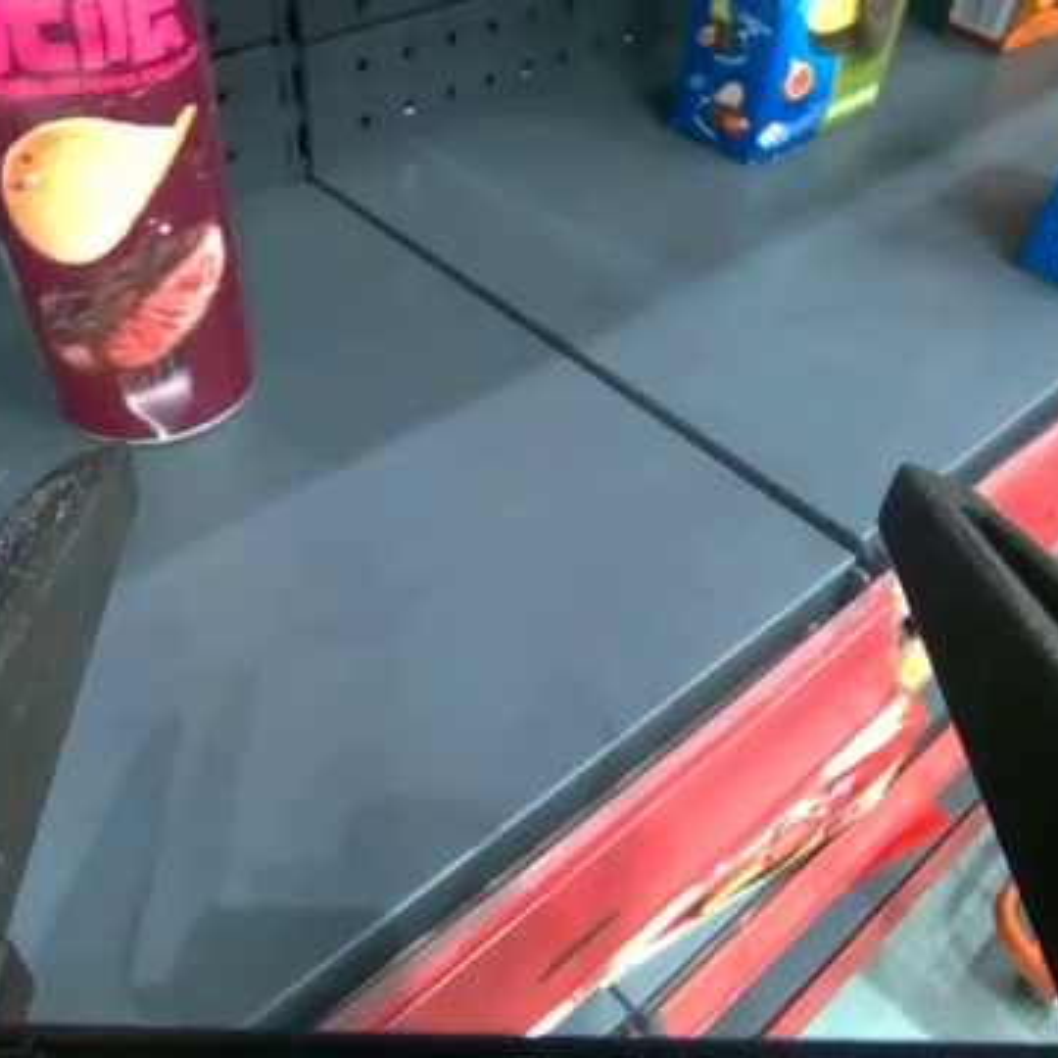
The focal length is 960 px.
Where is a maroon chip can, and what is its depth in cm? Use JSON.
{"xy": [74, 74], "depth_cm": 19.3}
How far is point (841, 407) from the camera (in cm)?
26.8
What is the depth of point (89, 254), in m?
0.220
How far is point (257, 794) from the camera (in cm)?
18.6
